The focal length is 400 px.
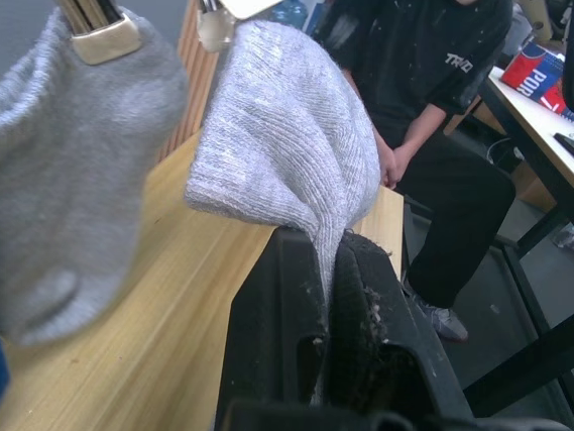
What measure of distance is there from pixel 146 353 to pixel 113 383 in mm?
24

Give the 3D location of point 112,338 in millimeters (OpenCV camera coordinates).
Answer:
(-105, 74, 235)

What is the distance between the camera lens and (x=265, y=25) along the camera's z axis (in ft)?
0.366

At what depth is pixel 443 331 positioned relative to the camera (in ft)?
3.807

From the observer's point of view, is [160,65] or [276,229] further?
[160,65]

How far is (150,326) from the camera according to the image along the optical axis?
0.249m

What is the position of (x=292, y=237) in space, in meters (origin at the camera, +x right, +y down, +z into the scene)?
(0.001, 0.005, 0.081)

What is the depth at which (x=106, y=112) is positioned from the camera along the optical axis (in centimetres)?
15.6

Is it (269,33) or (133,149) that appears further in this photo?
(133,149)

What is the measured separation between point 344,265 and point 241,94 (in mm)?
47

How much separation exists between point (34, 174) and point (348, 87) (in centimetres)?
12.3

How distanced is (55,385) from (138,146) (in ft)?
0.461

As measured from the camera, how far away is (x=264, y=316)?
2.52 inches

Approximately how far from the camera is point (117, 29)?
13.9 cm

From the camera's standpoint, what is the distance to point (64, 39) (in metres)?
0.134

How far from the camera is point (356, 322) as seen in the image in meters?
0.068

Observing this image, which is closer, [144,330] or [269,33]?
[269,33]

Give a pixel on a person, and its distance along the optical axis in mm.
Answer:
(435,104), 965 mm
